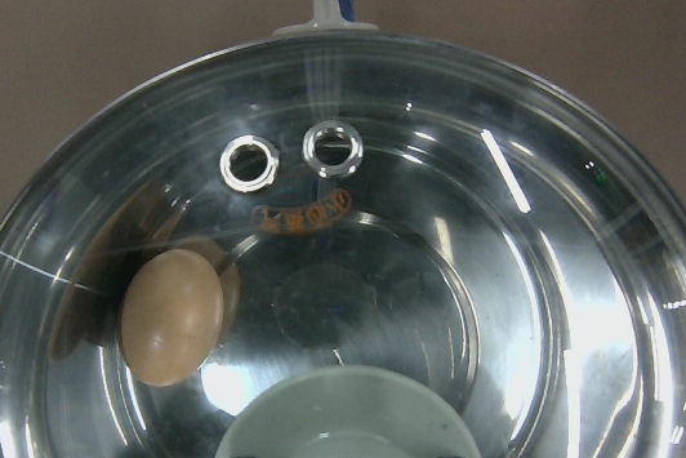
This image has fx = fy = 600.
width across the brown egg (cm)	4.1
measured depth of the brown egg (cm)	23.9
